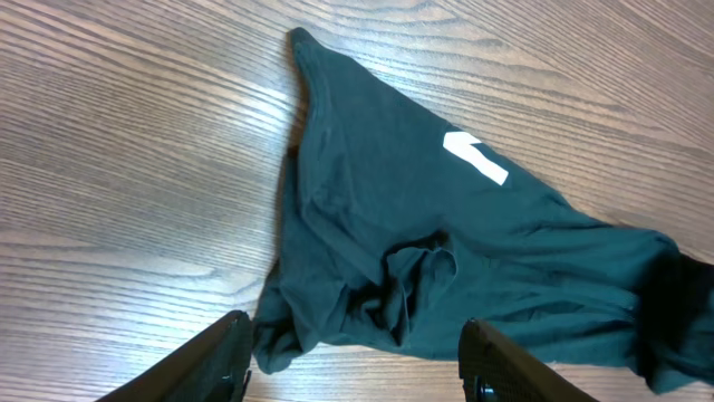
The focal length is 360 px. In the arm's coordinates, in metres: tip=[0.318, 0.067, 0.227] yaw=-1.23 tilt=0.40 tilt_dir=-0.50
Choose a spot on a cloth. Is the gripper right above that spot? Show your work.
Cloth: pixel (432, 240)
Spot straight below the gripper: (275, 189)
Error right in the picture ≈ 0.153 m
Error up in the picture ≈ -0.057 m
Picture right, in the arm's axes = (cos(yaw), sin(yaw)) = (cos(-1.23), sin(-1.23)) = (0.334, -0.942)
Picture up, in the arm's axes = (-sin(yaw), cos(yaw)) = (0.942, 0.334)
Move = error right · picture right + error up · picture up = 0.153 · (0.334, -0.942) + (-0.057) · (0.942, 0.334) = (-0.003, -0.163) m
Target = tip + move = (0.318, 0.067) + (-0.003, -0.163) = (0.315, -0.096) m
Distance to move = √((-0.003)² + (-0.163)²) = 0.163 m
Lined up (within 0.02 m)? 0.163 ≥ 0.02, so no
